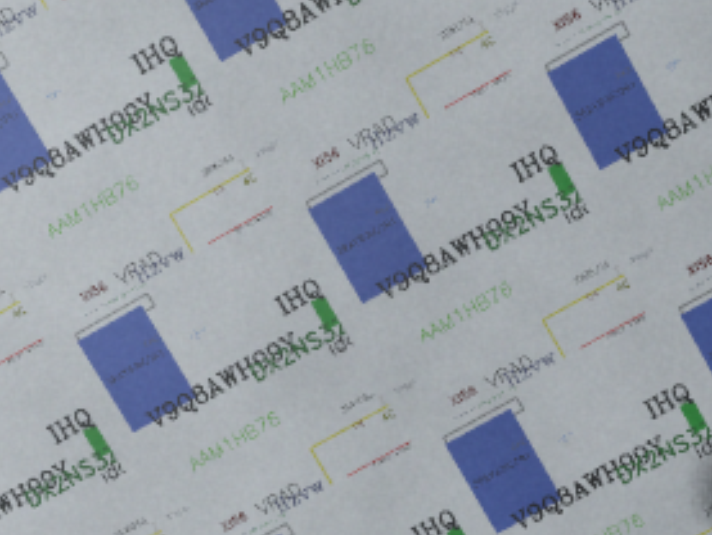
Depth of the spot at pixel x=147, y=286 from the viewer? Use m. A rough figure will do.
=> ~0.27m.
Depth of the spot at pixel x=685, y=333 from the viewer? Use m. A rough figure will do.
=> ~0.25m.
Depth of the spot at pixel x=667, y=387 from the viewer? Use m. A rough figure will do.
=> ~0.25m.
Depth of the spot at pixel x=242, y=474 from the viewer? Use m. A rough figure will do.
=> ~0.27m.
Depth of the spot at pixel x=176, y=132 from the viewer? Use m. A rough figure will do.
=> ~0.27m.
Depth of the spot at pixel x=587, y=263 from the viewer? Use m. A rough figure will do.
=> ~0.26m.
